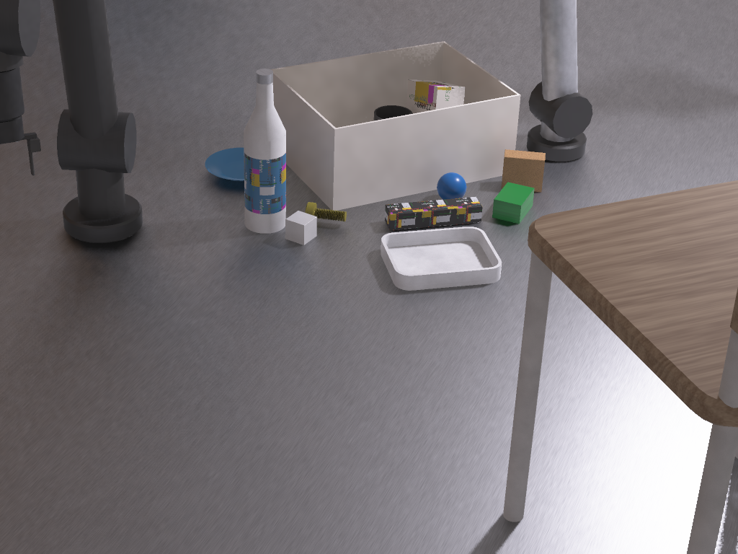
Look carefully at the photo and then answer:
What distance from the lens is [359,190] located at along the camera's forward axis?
2655mm

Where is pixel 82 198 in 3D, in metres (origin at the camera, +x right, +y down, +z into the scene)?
(-0.512, -0.141, 2.513)

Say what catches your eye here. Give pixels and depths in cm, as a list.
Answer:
- bottle [264,161]: 249.4 cm
- tray [440,258]: 250.7 cm

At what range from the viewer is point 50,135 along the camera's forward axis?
288.6 cm

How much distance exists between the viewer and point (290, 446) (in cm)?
203.7

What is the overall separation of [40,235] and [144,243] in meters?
0.190

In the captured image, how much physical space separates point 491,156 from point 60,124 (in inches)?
33.14

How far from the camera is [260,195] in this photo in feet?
8.298

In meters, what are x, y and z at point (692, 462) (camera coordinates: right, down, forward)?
(0.470, 0.268, 2.037)

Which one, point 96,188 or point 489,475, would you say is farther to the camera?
point 96,188

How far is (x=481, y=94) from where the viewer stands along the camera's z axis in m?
2.851

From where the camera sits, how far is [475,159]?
274.9 centimetres

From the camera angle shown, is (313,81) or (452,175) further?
(313,81)

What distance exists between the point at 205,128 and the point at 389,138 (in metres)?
0.497

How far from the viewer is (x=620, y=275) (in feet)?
5.187

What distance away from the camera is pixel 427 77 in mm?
2969

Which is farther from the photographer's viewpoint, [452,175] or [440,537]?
[452,175]

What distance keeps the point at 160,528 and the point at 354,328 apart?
56.1 centimetres
